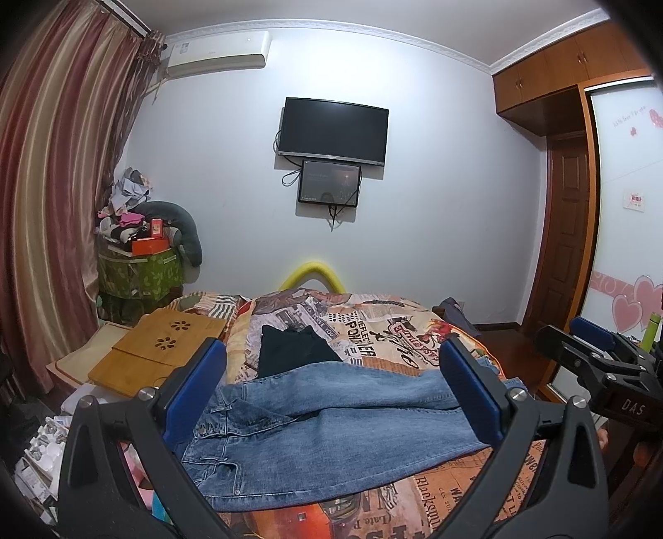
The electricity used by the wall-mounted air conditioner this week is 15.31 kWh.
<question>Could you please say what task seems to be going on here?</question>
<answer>Someone seems to be using hand-held grippers to handle or fold clothing laid out in front of them.</answer>
<question>How long would a straight line from the dark garment at x=290, y=350 to the spot at x=162, y=344 be (cm)? Leave out the unit.</question>
<answer>43.5</answer>
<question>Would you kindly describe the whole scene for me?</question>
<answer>This is a bedroom with pale walls, striped curtains on the left, and a wooden door and wardrobe on the right. Clothes lie spread on a bed with a colourful printed cover, and two screens and an air conditioner are mounted on the walls. Black gripper parts with blue pads reach in from the bottom and right of the view.</answer>
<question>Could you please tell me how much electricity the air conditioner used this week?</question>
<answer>The air conditioner used 15.31 kWh of electricity this week.</answer>
<question>Depth-wise, which is further back, the spot at x=162, y=344 or the bed at x=414, y=336?</question>
<answer>bed</answer>
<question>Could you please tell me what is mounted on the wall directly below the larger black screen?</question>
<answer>A smaller dark screen or panel</answer>
